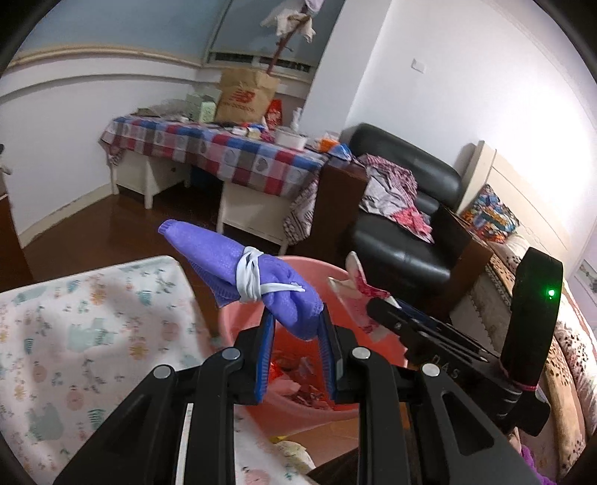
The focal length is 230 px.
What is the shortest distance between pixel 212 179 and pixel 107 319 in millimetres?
1523

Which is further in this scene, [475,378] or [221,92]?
[221,92]

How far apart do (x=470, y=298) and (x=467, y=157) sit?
100.0 cm

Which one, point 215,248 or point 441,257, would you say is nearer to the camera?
point 215,248

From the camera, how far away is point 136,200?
1181 millimetres

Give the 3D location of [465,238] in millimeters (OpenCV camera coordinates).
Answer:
(764, -66, 837)

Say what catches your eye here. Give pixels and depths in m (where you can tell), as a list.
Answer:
- rolled purple face mask (239,272): 0.109 m
- wrapper (358,291): 0.204 m
- pink bin (239,321)
- bed (567,354)

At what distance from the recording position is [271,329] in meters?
0.100

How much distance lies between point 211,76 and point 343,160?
4.366 ft

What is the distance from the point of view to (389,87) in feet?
3.651

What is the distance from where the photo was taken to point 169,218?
1.154 meters

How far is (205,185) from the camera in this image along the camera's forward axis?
1.536 metres

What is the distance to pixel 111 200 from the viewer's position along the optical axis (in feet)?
3.589

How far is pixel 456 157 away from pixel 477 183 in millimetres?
252

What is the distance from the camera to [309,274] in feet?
1.087

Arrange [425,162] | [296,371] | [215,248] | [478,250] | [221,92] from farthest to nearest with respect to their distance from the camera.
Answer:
[425,162], [221,92], [478,250], [296,371], [215,248]

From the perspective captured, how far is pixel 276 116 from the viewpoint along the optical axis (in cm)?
136.8

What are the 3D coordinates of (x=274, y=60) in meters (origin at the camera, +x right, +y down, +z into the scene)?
(-0.142, -1.234, 1.079)
